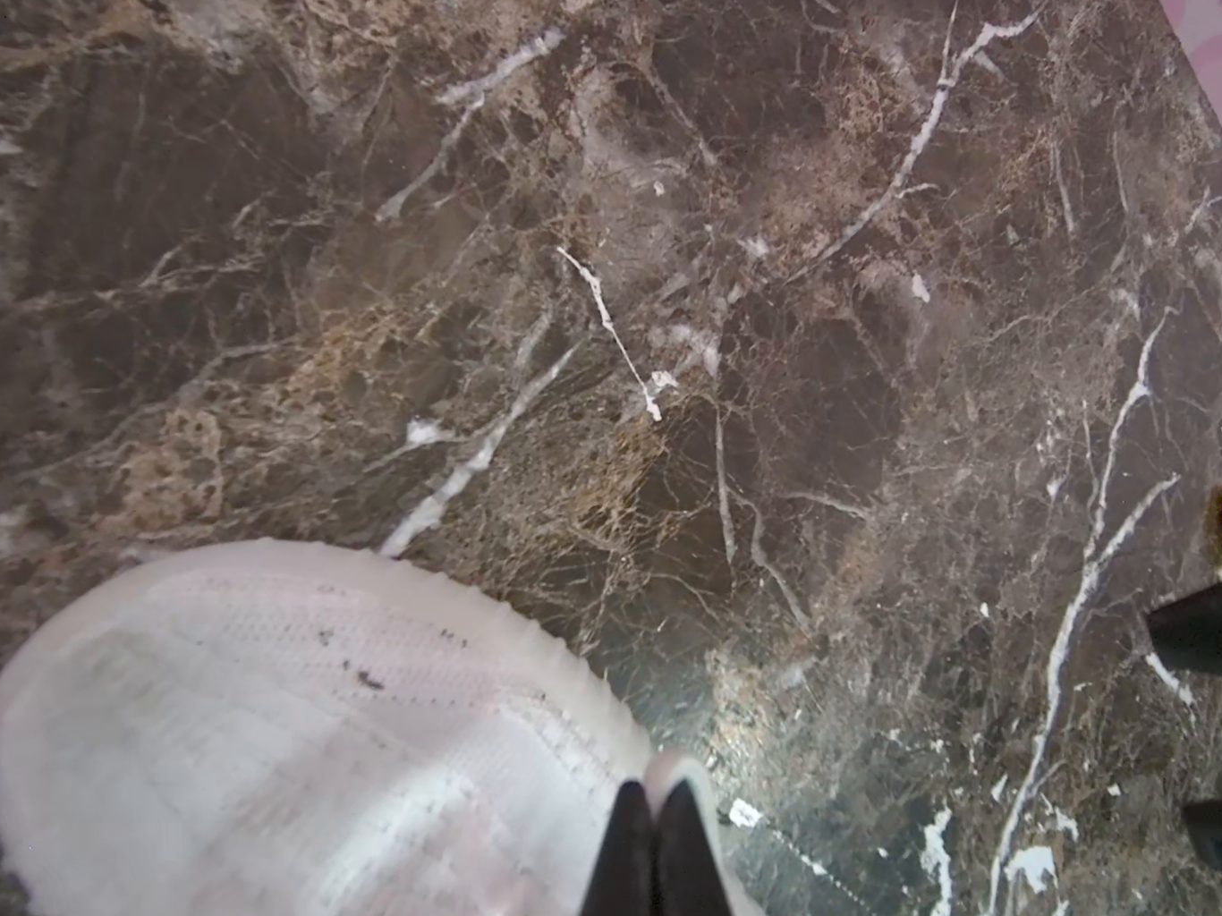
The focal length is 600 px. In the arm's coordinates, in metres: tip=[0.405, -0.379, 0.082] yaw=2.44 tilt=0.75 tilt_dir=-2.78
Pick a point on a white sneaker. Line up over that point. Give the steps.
White sneaker: at (306, 765)
Going straight down, the gripper lands at: (568, 755)
Offset right in the picture ≈ -0.050 m
Offset up in the picture ≈ 0.003 m
Picture right, in the arm's axes = (cos(yaw), sin(yaw)) = (cos(2.44), sin(2.44)) = (-0.764, 0.645)
Picture up, in the arm's axes = (-sin(yaw), cos(yaw)) = (-0.645, -0.764)
Move = offset right * picture right + offset up * picture up = -0.050 * (-0.764, 0.645) + 0.003 * (-0.645, -0.764) = (0.036, -0.035) m
Goal = tip + move = (0.405, -0.379) + (0.036, -0.035) = (0.441, -0.414) m
Distance to move = sqrt(0.036^2 + (-0.035)^2) = 0.050 m
Lined up to begin with (within 0.02 m)? 0.050 >= 0.02, so no
